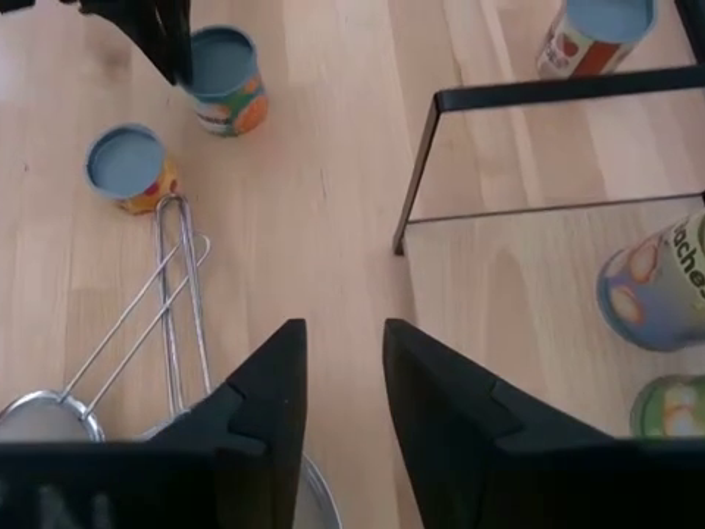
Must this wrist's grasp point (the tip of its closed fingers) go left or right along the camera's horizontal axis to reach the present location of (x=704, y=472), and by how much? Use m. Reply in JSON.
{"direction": "right", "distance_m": 0.025}

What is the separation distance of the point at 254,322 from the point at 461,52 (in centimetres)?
28.9

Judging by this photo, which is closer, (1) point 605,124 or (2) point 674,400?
(2) point 674,400

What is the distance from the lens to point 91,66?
412mm

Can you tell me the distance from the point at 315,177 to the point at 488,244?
0.15 metres

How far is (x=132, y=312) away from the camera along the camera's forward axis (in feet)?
1.14

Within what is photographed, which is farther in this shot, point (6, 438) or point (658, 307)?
point (6, 438)

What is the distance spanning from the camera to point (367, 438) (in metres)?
0.33

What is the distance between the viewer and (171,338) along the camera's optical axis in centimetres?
34.0

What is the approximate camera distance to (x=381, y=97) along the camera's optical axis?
0.41 m

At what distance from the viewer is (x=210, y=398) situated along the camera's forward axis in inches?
2.57

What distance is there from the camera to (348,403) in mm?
334

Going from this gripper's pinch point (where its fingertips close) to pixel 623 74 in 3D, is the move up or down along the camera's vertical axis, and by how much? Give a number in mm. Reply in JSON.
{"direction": "up", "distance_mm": 95}

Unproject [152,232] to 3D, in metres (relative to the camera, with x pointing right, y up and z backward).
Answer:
(-0.161, 0.025, -0.368)

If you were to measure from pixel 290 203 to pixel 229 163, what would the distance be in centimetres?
6.3

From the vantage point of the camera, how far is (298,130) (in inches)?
15.56

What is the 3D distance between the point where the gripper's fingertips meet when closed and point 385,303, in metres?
0.25

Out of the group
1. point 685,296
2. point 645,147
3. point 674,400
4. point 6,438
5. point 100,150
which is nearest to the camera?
point 685,296

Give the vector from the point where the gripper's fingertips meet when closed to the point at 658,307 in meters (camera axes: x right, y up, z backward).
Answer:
(0.160, -0.005, -0.155)

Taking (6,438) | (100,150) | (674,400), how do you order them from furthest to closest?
(100,150)
(6,438)
(674,400)

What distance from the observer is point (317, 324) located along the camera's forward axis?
1.146 ft

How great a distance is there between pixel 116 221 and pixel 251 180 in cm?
11.5

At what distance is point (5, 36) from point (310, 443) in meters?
0.47

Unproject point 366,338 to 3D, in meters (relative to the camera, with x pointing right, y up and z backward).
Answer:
(0.009, -0.054, -0.347)

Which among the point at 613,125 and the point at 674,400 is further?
the point at 613,125

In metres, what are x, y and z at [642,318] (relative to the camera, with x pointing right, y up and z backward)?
(0.162, -0.030, -0.281)

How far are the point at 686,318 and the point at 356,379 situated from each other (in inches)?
7.61
